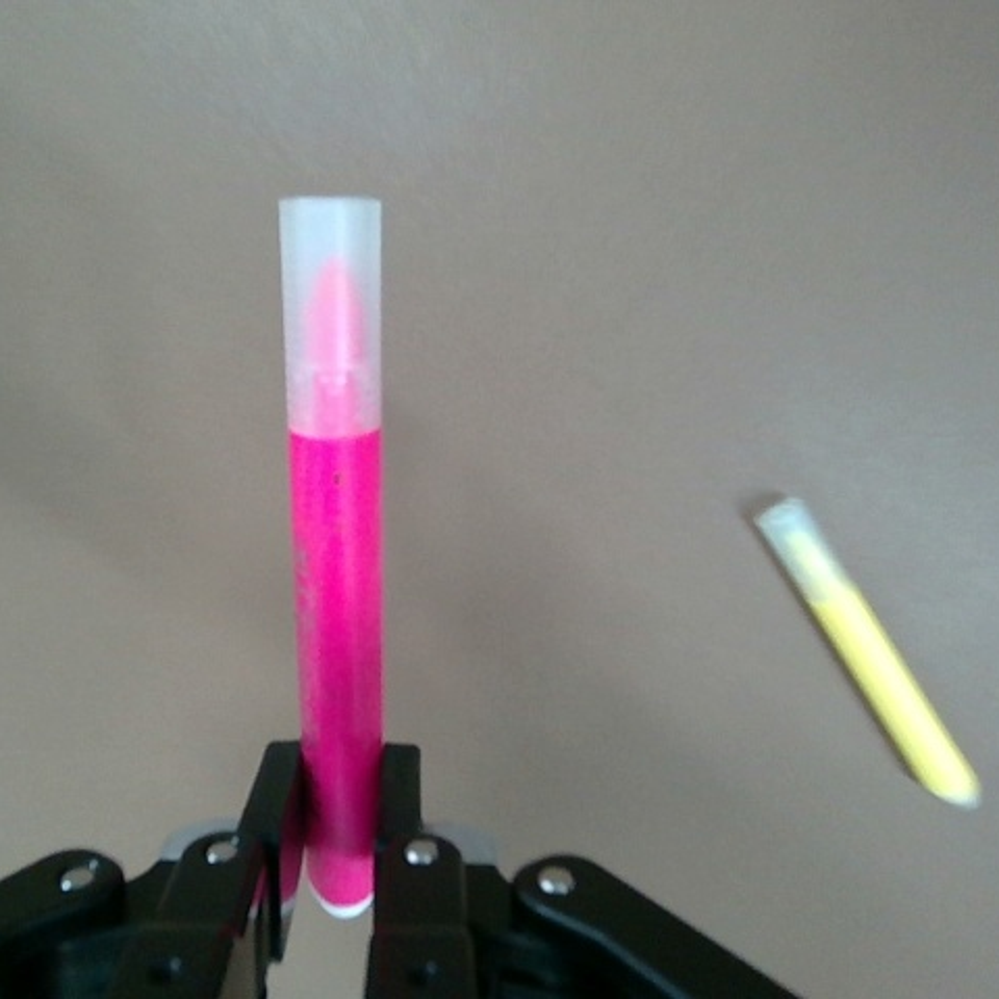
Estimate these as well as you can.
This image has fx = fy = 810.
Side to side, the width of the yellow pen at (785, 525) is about 17 millimeters.
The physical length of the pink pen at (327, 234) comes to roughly 131 millimeters.
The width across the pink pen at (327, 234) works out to 15 millimeters.
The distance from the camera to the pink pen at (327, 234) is 125 millimeters.
